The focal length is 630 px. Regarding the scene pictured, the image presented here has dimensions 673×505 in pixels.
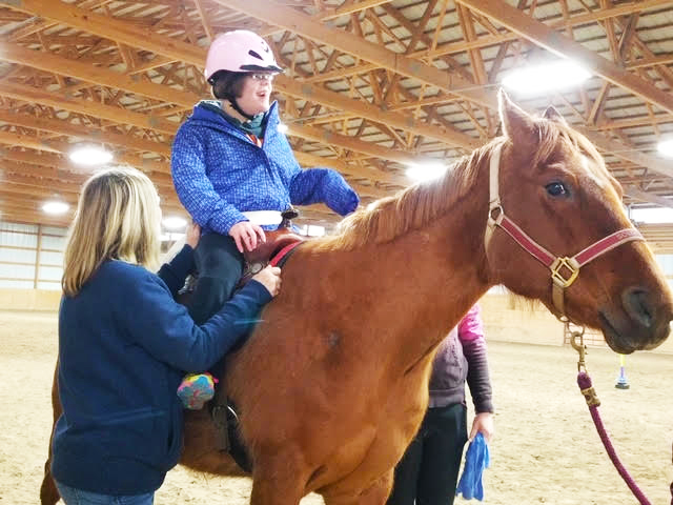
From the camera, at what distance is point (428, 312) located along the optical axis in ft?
6.59

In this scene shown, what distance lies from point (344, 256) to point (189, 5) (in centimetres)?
957

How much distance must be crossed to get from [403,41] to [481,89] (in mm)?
2099

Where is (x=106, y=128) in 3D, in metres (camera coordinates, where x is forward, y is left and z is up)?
(16.70, 6.10, 3.28)

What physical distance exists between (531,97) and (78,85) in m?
9.29

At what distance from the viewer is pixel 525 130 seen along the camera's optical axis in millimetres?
1889

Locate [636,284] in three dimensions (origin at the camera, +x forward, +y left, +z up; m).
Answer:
(1.66, -0.79, -0.08)

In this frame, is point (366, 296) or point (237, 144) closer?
point (366, 296)

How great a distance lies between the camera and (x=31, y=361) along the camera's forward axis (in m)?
10.6

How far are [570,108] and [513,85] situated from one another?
5.26 metres

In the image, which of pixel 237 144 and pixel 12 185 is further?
pixel 12 185

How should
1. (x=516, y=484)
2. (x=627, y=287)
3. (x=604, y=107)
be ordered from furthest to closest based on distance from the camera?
(x=604, y=107) > (x=516, y=484) > (x=627, y=287)

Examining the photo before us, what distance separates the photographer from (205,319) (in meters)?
2.18

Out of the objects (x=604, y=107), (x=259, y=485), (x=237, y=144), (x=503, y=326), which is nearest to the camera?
(x=259, y=485)

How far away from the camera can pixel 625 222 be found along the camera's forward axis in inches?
68.3

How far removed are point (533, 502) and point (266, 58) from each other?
3772 millimetres

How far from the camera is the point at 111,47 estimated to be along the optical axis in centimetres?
1263

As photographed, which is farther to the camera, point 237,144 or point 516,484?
point 516,484

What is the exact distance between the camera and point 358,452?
78.1 inches

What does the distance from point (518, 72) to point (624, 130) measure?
27.1 feet

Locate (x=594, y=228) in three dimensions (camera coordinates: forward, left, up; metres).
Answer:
(1.73, -0.71, 0.07)

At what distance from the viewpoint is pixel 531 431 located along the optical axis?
6949 mm

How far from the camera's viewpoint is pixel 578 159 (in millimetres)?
1839
